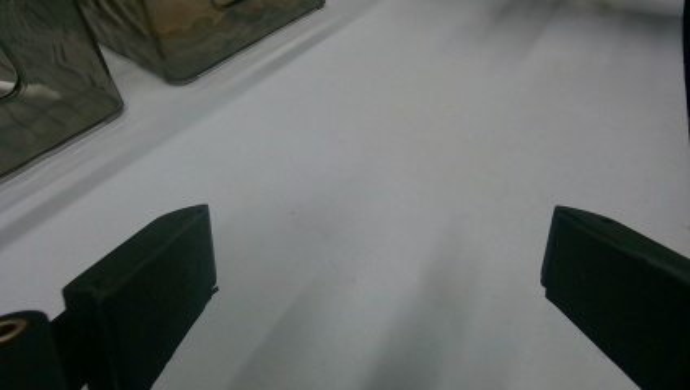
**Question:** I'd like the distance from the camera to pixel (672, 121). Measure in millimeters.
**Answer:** 230 mm

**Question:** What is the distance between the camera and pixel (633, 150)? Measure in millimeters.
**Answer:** 207 mm

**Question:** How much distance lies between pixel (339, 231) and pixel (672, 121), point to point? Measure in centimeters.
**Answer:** 24.0 cm

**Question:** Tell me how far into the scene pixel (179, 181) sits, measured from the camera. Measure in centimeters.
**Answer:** 15.9 cm

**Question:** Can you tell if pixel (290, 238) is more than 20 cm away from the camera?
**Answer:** nope

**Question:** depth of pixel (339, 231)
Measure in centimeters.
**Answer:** 15.1 cm

